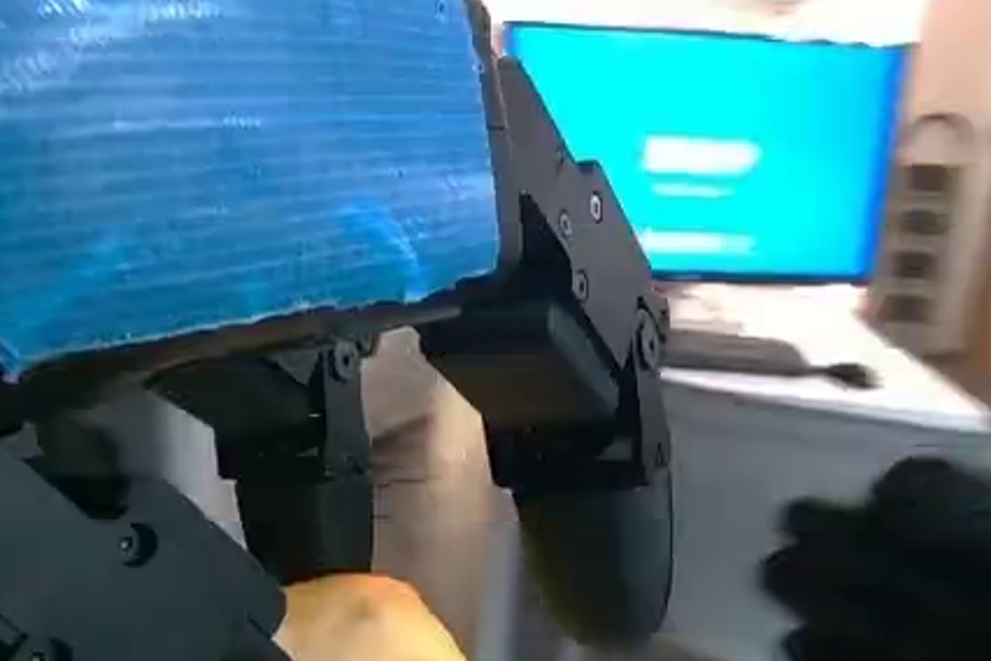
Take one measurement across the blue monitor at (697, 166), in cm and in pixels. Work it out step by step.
Physical size ≈ 33.2 cm
Edges: (690, 278), (707, 34)
Size in the image = sqrt((707 - 690)^2 + (278 - 34)^2) = 245 px
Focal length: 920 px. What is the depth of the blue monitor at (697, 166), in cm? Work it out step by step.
Depth = focal length * physical size / size in the image = 920 * 33.2 / 245 = 124.7 cm
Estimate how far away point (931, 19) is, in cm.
402.7
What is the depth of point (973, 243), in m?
4.322
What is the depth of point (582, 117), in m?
1.254
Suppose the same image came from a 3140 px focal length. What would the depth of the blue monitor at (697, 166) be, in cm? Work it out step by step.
Depth = focal length * physical size / size in the image = 3140 * 33.2 / 245 = 425.5 cm
